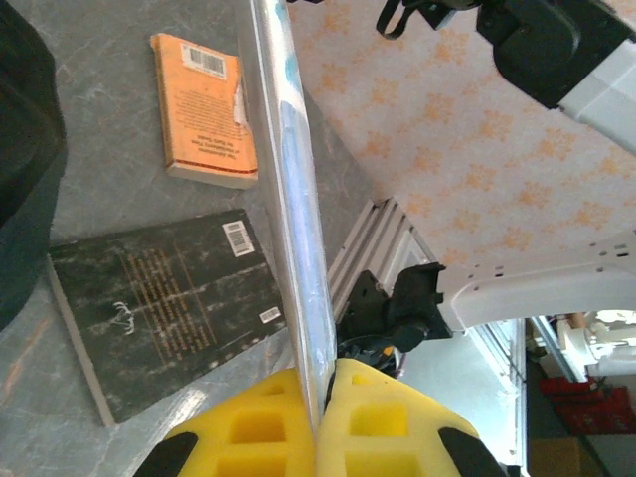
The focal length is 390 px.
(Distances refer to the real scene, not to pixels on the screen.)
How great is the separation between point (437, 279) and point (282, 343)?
0.638ft

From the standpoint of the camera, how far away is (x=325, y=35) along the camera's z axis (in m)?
0.645

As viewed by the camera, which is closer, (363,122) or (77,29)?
(77,29)

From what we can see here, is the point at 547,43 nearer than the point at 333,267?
Yes

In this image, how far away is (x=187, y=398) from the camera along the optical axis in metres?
0.346

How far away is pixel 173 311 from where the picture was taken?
34.7 centimetres

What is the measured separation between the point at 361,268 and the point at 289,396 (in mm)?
545

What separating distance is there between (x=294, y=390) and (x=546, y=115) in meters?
0.655

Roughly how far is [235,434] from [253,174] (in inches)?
16.36

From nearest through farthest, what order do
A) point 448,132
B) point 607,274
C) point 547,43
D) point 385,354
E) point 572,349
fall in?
point 547,43
point 607,274
point 385,354
point 448,132
point 572,349

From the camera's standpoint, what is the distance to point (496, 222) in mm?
717

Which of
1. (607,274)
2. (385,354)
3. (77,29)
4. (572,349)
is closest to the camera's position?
(607,274)

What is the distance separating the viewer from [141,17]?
1.491 feet

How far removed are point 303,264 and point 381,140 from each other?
2.216ft

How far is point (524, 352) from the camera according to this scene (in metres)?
1.011

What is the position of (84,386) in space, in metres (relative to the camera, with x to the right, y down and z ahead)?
(-0.173, 0.111, 0.293)

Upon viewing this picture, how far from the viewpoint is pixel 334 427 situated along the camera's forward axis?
0.061m

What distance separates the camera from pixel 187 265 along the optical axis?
373 mm

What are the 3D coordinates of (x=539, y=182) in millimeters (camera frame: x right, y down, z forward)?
(376, -95, 646)

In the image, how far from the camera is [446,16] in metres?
0.270

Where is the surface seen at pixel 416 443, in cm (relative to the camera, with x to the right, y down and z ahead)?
(1.5, 3.0, 5.8)

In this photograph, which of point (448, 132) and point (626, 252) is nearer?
point (626, 252)
